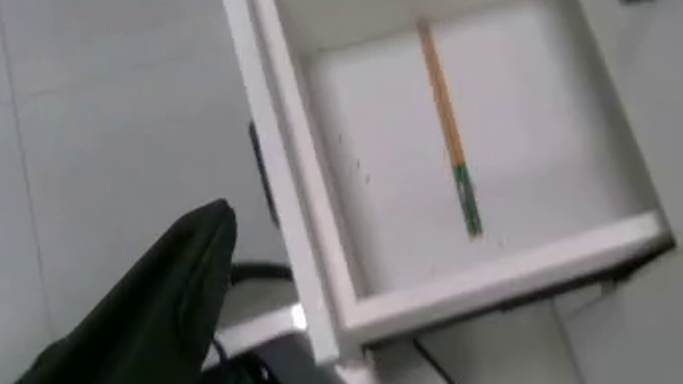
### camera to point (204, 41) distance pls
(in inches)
45.8 in

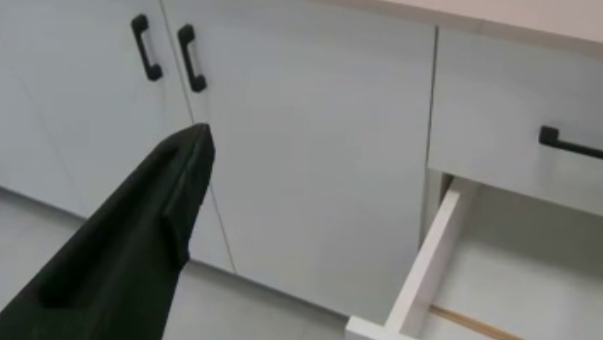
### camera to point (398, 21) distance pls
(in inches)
24.4 in

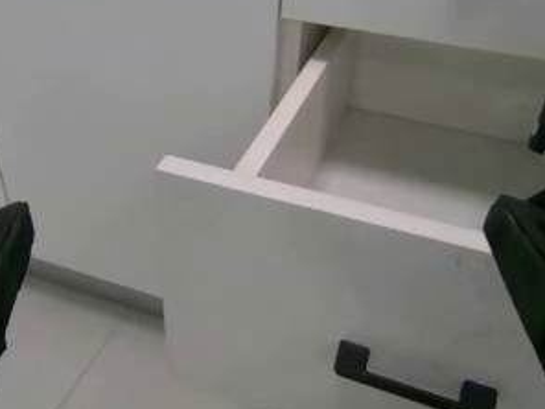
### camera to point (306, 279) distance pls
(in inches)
15.0 in

